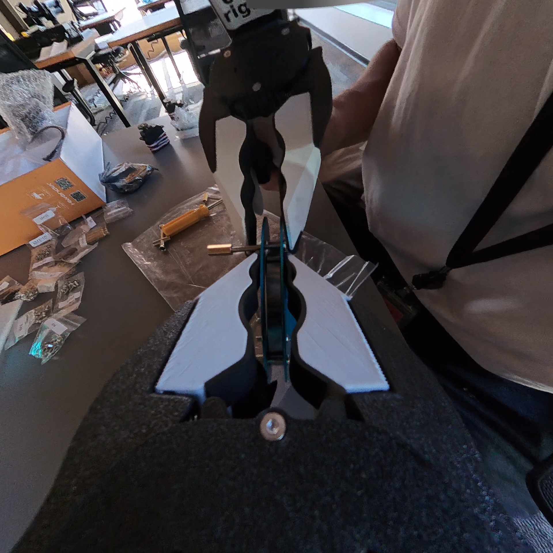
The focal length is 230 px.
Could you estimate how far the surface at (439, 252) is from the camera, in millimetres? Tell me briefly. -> The depth of the surface at (439, 252) is 239 mm.
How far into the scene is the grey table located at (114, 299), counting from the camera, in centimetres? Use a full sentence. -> In camera coordinates, the grey table located at (114, 299) has a depth of 29.0 cm.
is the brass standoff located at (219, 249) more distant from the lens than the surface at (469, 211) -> No
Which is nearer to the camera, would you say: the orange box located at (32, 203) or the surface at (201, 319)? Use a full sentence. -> Between the orange box located at (32, 203) and the surface at (201, 319), the lens is nearest to the surface at (201, 319).
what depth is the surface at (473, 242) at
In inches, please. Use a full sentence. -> The camera is separated from the surface at (473, 242) by 7.8 in.
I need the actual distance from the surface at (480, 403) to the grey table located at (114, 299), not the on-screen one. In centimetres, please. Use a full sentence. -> The direct distance between the surface at (480, 403) and the grey table located at (114, 299) works out to 47.7 cm.
